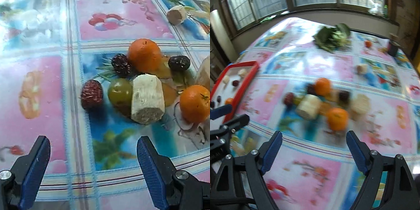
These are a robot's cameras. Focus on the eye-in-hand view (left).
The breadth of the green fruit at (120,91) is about 22 millimeters.
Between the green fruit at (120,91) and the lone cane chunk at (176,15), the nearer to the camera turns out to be the green fruit.
